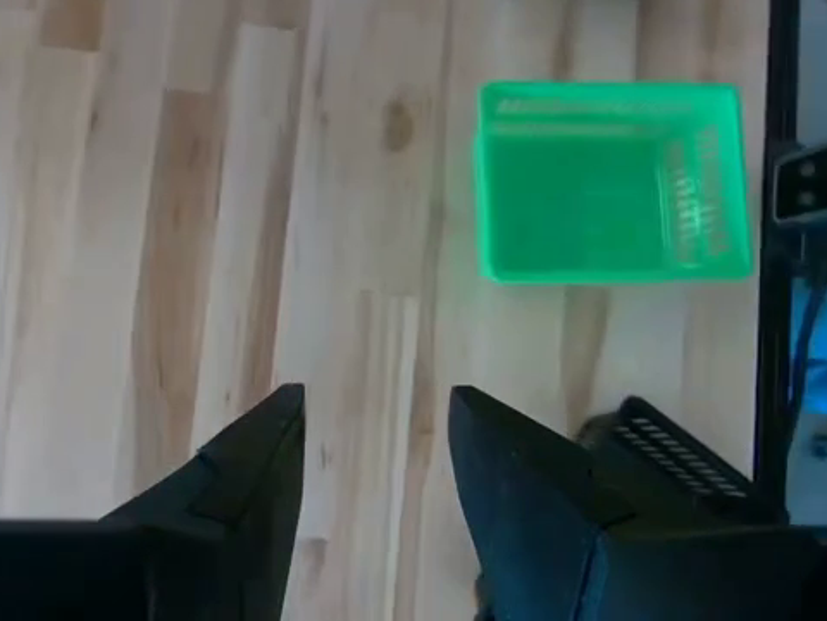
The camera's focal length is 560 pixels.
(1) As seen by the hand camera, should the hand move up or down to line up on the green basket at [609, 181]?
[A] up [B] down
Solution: A
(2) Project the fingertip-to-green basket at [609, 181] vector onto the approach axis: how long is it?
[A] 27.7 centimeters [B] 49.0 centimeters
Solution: A
